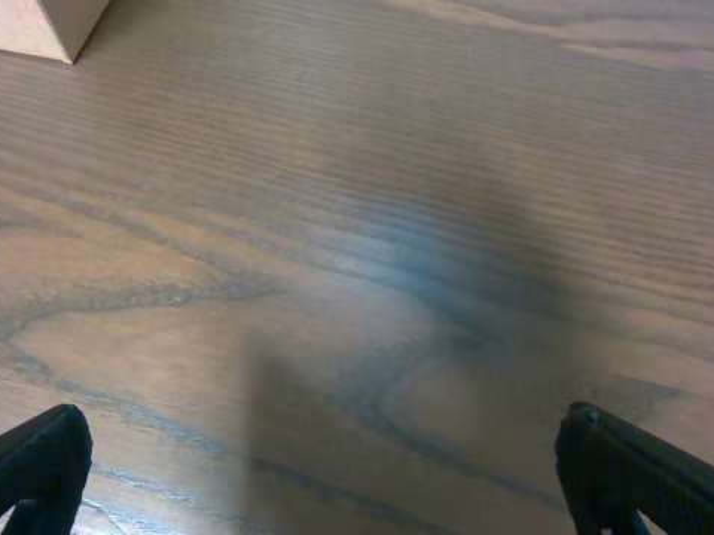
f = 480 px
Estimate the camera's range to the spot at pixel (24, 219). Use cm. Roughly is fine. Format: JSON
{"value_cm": 19}
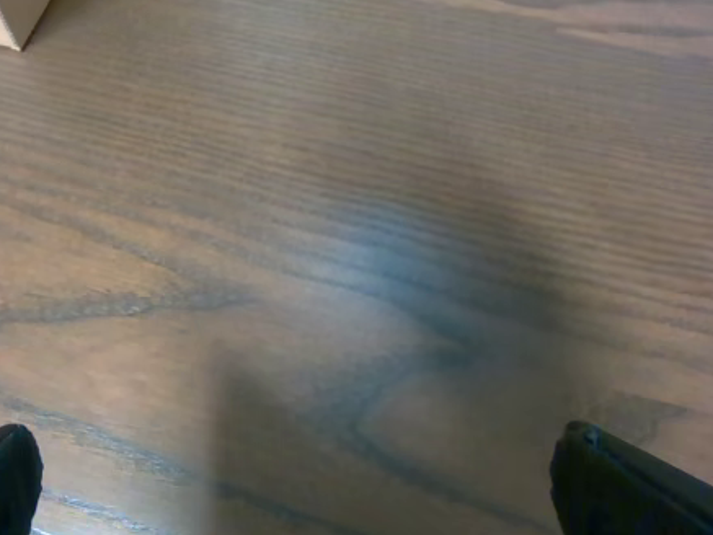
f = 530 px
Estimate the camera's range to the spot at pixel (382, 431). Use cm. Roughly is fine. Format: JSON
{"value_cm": 18}
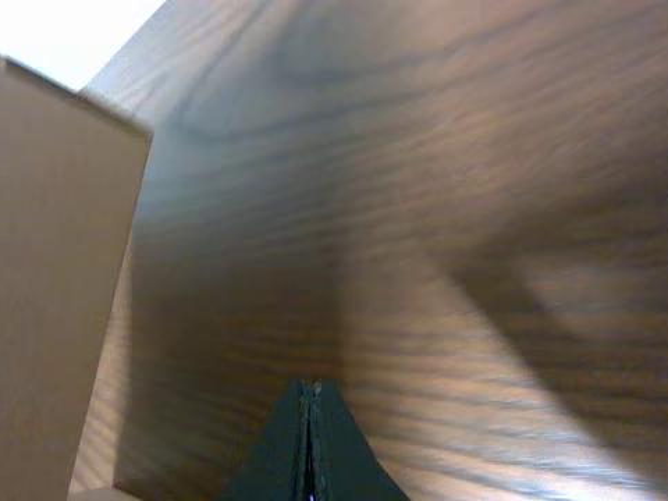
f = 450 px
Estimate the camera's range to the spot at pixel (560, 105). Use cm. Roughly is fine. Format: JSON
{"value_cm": 12}
